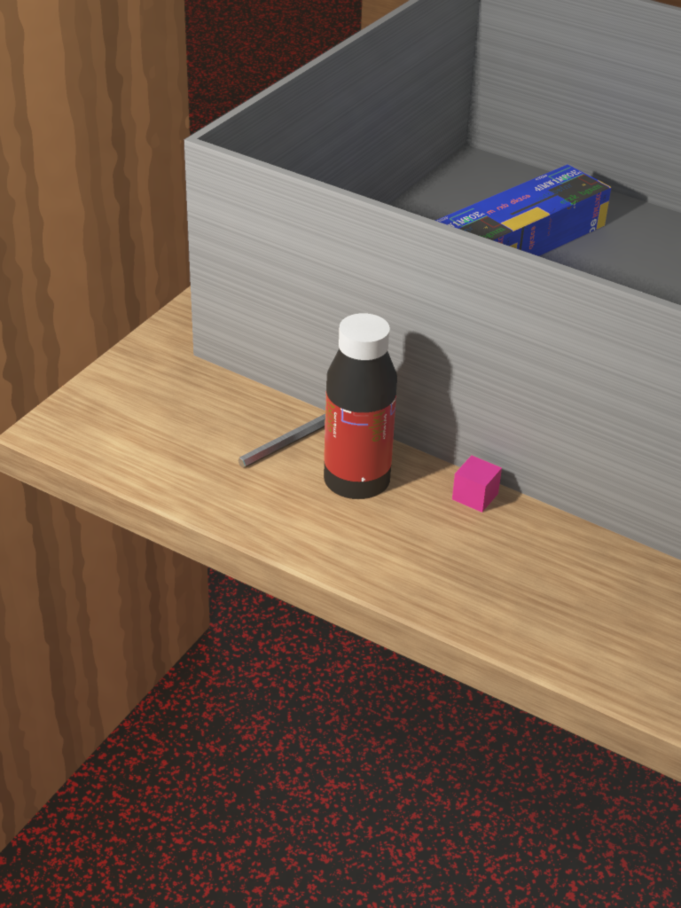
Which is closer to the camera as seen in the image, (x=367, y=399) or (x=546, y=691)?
(x=546, y=691)

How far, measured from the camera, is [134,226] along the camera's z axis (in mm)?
1549

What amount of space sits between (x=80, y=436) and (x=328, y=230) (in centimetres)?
21.8

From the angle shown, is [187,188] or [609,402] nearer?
[609,402]

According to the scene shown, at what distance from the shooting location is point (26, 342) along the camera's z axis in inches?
57.18

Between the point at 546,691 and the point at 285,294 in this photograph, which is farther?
the point at 285,294

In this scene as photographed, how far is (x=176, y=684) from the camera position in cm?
199.7

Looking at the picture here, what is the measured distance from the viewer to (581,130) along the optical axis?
1.202 meters

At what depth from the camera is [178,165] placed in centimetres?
158.3

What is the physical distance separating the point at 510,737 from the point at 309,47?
2267 mm

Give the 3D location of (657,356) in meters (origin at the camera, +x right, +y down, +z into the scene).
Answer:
(0.179, -0.055, 0.798)

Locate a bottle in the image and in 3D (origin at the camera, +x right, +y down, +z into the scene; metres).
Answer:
(360,410), at (0.012, -0.027, 0.857)

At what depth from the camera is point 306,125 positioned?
1.023 metres

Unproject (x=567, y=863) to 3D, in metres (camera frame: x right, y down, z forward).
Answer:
(0.286, 0.517, 1.791)

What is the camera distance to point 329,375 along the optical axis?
0.862 m

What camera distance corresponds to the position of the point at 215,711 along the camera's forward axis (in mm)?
1963

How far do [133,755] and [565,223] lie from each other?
3.515 feet

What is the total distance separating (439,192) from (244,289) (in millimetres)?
313
